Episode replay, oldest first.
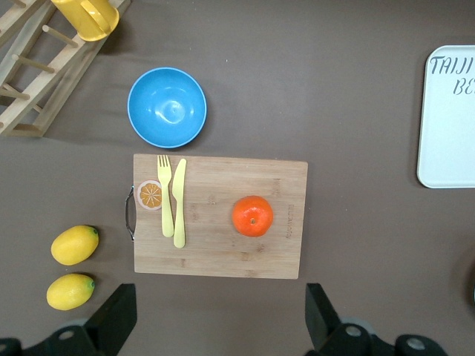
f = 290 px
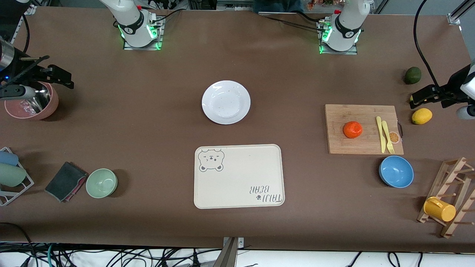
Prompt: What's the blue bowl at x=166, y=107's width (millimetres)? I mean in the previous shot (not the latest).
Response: 135

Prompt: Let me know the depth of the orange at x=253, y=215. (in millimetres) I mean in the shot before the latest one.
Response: 496

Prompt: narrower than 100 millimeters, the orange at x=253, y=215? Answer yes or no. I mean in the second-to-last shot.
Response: yes

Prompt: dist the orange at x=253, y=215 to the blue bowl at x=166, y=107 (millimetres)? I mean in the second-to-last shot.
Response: 251

